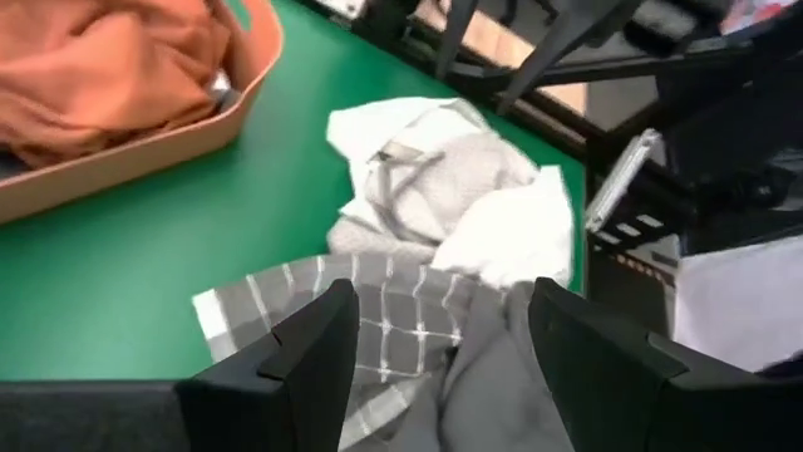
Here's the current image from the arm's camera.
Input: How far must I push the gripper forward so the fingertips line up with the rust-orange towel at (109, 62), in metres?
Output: 0.184 metres.
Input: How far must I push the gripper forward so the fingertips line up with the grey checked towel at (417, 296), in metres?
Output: 0.211 metres.
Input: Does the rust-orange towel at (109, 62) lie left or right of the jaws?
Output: Left.
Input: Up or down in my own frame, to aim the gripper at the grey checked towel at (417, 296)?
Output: Down.
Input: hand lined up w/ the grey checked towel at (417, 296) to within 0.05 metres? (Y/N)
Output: N.
